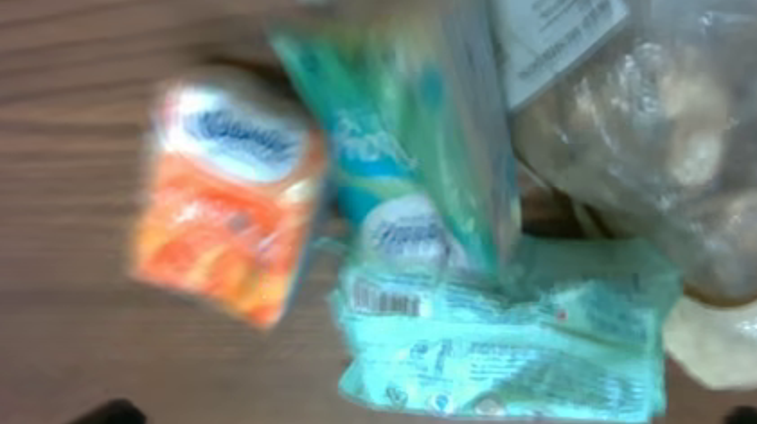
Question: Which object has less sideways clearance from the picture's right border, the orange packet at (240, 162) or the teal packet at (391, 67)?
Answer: The teal packet

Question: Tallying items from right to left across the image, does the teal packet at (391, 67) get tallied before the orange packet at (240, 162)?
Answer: Yes

